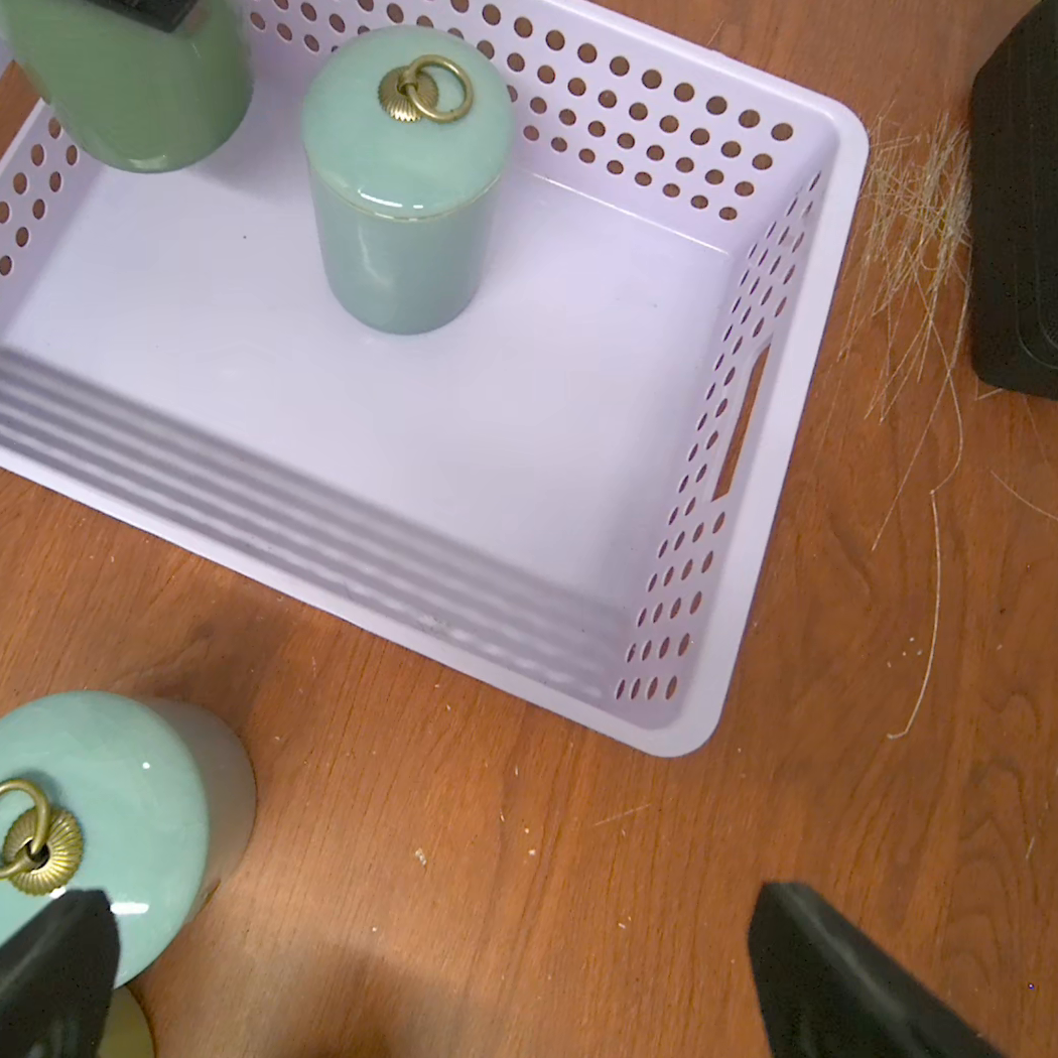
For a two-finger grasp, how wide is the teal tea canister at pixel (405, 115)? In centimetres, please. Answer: Best guess: 7.3 cm.
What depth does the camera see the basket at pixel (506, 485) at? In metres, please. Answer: Its depth is about 0.312 m.
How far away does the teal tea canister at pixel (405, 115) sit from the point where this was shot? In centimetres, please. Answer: 24.1 cm or so.
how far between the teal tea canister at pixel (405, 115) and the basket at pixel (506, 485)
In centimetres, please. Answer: It comes to 14.3 cm.
